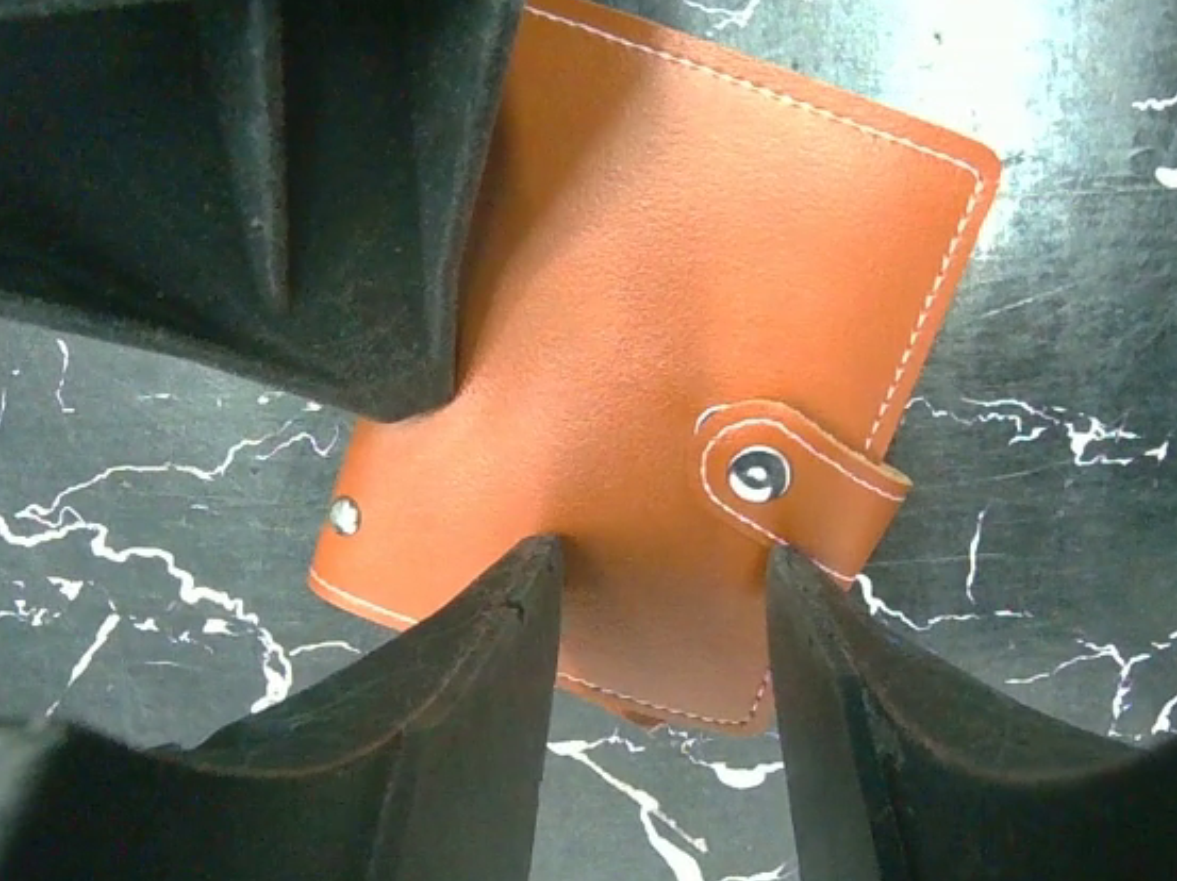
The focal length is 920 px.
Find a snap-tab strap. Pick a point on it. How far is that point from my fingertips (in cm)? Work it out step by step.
Where the fingertips would meet: pixel (658, 565), depth ≈ 14.9 cm
Snap-tab strap: pixel (799, 490), depth ≈ 14.2 cm
Forward = object depth - fingertip depth = 14.2 - 14.9 = -0.7 cm
Right of the fingertips ≈ 2.2 cm
Down from the fingertips ≈ -1.2 cm
Distance = sqrt(forward^2 + right^2 + down^2) = sqrt((-0.7)^2 + 2.2^2 + (-1.2)^2) = 2.6 cm
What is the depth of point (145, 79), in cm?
8.7
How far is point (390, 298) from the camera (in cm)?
12.4
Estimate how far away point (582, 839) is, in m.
0.177
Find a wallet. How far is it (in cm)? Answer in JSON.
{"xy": [731, 218], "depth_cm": 13.5}
